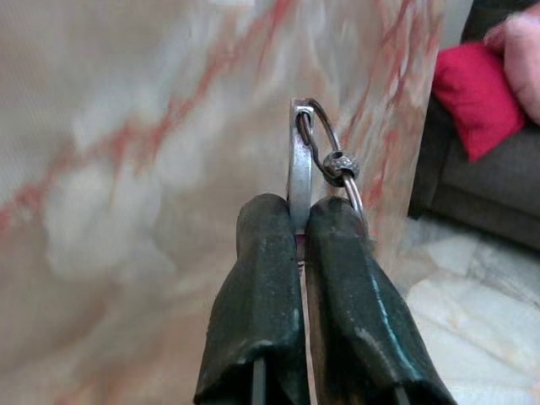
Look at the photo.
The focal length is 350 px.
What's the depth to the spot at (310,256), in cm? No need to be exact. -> 8
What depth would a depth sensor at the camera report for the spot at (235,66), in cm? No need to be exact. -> 19
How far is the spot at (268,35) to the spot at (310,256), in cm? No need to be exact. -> 16
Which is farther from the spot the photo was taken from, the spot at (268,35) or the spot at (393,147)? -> spot at (393,147)
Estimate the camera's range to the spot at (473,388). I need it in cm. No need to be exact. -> 85
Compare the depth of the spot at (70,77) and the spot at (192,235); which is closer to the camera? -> spot at (70,77)
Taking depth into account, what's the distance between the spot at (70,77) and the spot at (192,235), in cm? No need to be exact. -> 10
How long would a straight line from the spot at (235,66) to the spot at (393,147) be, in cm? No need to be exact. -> 33
